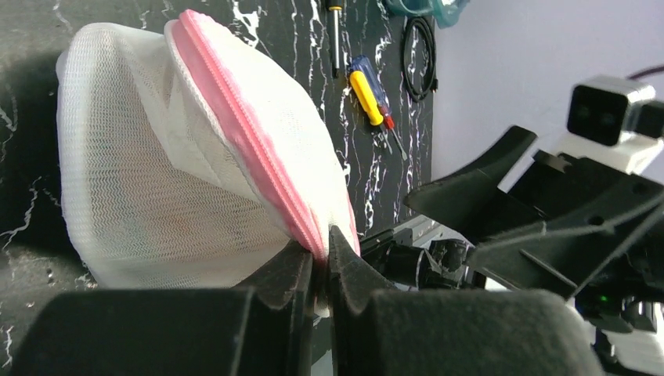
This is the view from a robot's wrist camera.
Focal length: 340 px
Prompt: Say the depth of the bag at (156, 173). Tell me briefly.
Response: I'd estimate 16.0 cm.

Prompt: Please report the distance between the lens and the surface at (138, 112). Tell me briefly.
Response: Estimated at 15.9 cm.

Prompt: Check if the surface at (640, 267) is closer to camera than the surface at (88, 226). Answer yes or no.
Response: No.

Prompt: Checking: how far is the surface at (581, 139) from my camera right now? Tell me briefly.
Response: Estimated at 26.3 cm.

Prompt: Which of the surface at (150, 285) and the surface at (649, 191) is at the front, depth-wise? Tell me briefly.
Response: The surface at (150, 285).

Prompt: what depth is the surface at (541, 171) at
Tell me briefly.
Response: Depth: 27.0 cm.

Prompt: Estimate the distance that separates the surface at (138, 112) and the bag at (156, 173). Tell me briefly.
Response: My estimate is 3.0 cm.

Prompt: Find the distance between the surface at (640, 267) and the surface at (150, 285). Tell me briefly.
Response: ~34.2 cm

